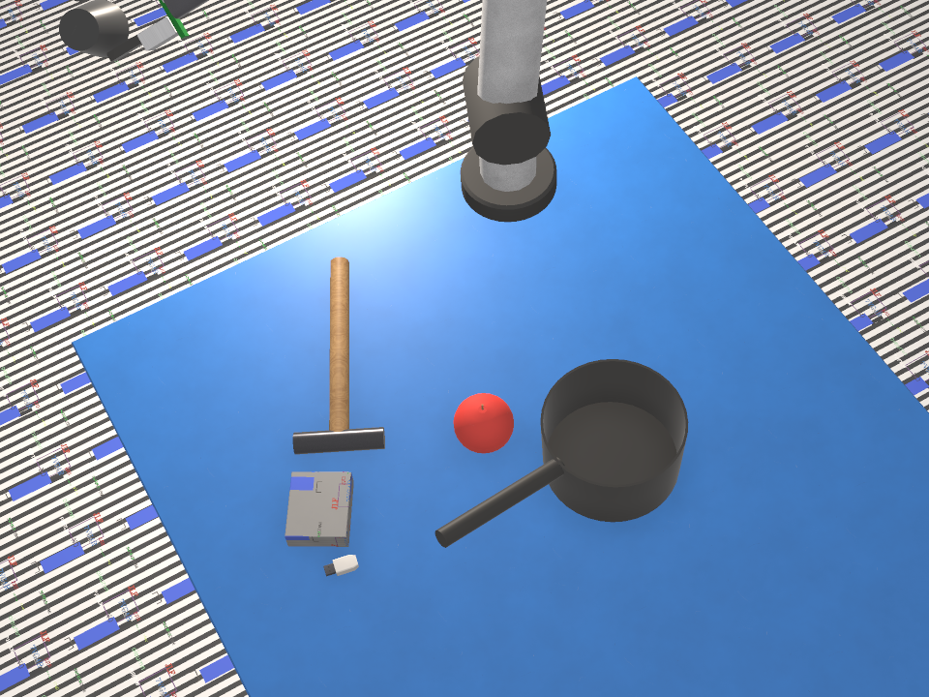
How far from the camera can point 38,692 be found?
235.7 centimetres

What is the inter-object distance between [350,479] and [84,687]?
33.99 inches

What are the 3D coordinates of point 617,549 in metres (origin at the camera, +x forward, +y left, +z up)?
(1.713, -0.179, -0.234)

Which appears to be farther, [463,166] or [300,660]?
[463,166]

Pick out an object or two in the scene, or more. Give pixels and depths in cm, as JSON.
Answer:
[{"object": "cup", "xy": [94, 27], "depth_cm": 164.2}, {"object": "pot", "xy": [599, 444], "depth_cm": 178.3}]

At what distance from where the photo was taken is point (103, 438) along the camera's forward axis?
2604 millimetres

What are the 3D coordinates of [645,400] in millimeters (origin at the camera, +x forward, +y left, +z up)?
(1786, -220, -63)

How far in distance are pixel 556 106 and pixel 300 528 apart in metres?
1.480

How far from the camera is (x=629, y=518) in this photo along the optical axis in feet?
5.666

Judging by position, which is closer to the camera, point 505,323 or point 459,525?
point 459,525

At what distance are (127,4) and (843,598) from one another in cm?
217.0

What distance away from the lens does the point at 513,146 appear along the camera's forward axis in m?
1.859

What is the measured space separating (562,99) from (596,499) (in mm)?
1459

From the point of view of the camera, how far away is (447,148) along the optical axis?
292.2 cm

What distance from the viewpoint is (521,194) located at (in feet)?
6.419

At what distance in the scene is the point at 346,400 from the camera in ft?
5.958

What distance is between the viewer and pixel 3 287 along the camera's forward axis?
2792 millimetres

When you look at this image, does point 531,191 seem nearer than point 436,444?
No
